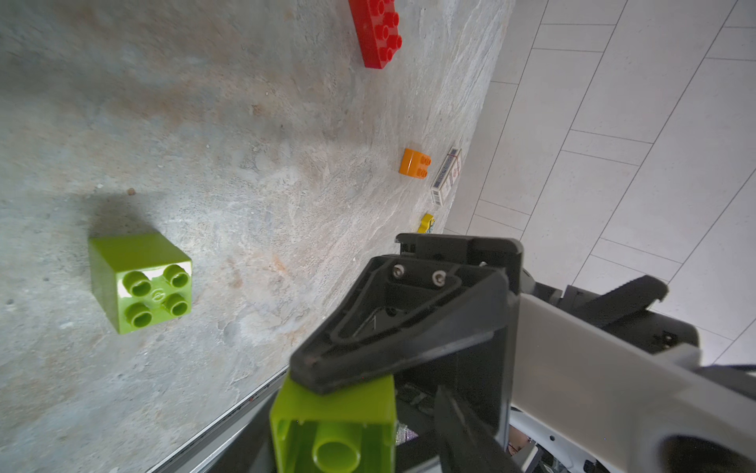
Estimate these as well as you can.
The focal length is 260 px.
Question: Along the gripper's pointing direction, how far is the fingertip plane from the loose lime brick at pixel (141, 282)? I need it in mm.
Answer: 40 millimetres.

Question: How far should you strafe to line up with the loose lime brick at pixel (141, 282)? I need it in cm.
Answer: 10.5 centimetres left.

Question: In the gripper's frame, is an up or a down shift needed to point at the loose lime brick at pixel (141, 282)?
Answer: Up.

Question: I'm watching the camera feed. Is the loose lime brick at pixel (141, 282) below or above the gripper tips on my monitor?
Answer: Above.

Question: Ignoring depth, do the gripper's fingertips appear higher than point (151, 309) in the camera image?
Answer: No.

